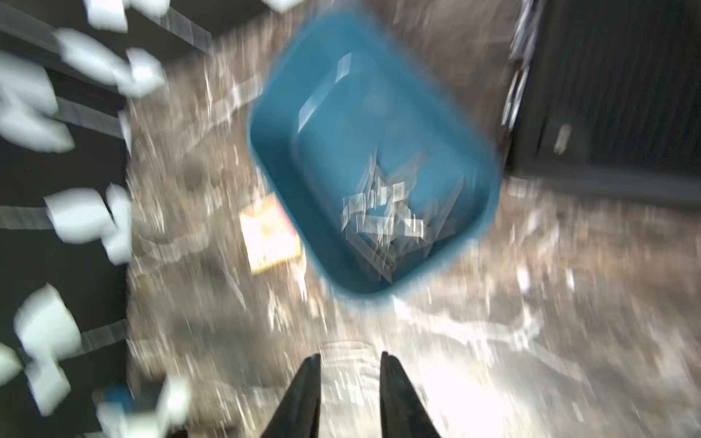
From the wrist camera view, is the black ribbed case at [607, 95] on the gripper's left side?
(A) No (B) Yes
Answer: A
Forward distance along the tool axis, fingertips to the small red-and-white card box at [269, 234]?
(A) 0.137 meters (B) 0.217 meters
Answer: B
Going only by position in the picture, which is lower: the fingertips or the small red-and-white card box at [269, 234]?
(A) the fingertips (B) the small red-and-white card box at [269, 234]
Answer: A
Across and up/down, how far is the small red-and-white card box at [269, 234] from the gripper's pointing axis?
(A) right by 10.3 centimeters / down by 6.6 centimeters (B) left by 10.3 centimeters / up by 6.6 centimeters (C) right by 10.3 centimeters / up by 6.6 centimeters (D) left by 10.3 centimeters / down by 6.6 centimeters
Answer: D
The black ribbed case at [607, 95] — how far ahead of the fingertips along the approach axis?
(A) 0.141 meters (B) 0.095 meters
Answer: B
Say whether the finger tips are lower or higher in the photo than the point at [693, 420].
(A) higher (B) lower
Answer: A
